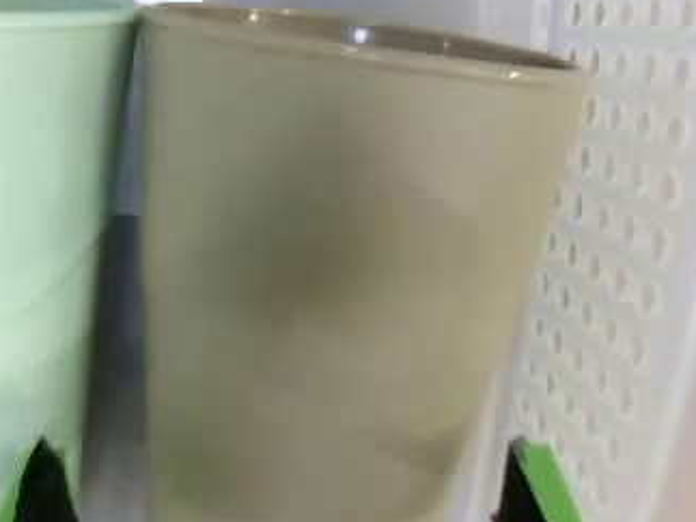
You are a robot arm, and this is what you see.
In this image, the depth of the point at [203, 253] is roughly 12.4 cm.
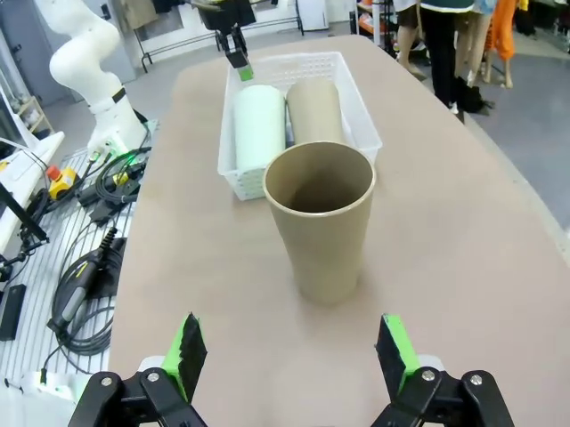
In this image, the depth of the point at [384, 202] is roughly 42.2 cm.
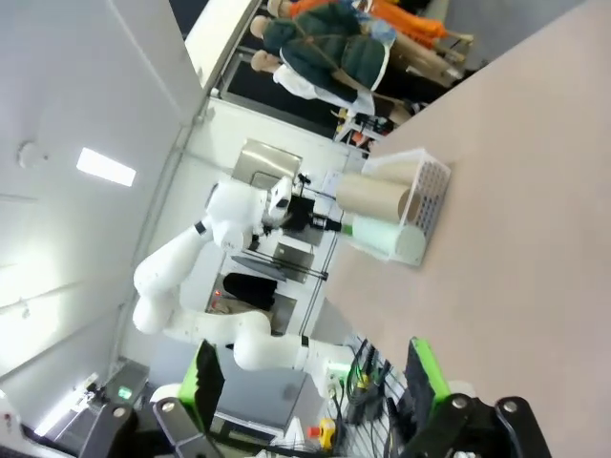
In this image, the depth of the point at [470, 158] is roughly 54.1 cm.
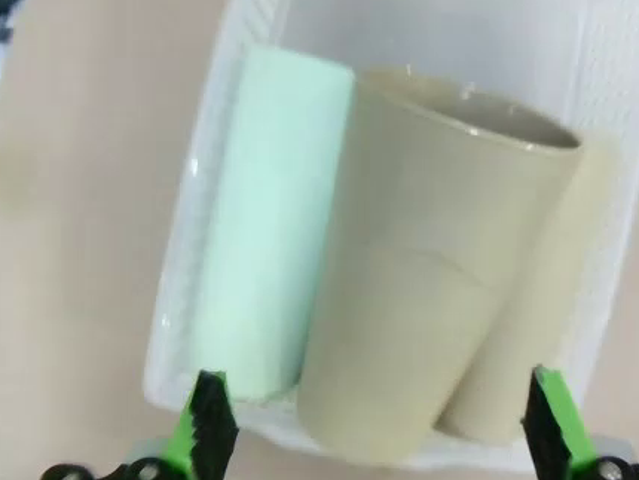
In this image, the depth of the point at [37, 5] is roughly 32.1 cm.
